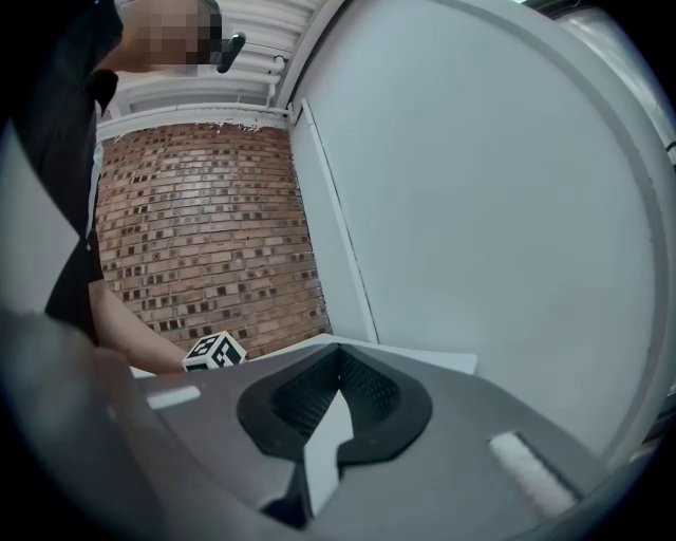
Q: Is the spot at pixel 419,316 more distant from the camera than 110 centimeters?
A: no
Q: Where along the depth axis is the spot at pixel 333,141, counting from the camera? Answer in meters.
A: 0.684 meters
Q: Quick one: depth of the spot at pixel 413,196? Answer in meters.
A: 0.418 meters
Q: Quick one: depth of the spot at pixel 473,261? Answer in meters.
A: 0.313 meters
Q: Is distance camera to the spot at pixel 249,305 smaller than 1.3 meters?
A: yes
